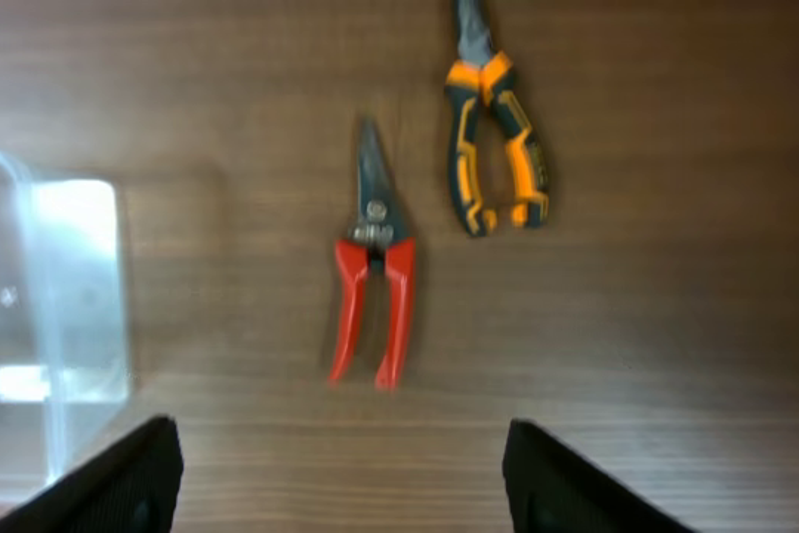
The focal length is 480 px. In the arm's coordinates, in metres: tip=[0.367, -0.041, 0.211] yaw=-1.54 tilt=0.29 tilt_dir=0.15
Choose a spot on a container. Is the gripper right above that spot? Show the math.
Container: pixel (0, 293)
Spot straight below the gripper: (357, 273)
Offset right in the picture ~ -0.256 m
Offset up in the picture ~ -0.021 m
Picture right, in the arm's axes = (cos(yaw), sin(yaw)) = (cos(-1.54), sin(-1.54)) = (0.031, -1.000)
Picture up, in the arm's axes = (-sin(yaw), cos(yaw)) = (1.000, 0.031)
Move = offset right * picture right + offset up * picture up = -0.256 * (0.031, -1.000) + (-0.021) * (1.000, 0.031) = (-0.029, 0.255) m
Goal = tip + move = (0.367, -0.041) + (-0.029, 0.255) = (0.338, 0.214) m
Length of the move = sqrt((-0.029)**2 + 0.255**2) = 0.257 m
Lined up (within 0.02 m)? 0.257 >= 0.02, so no
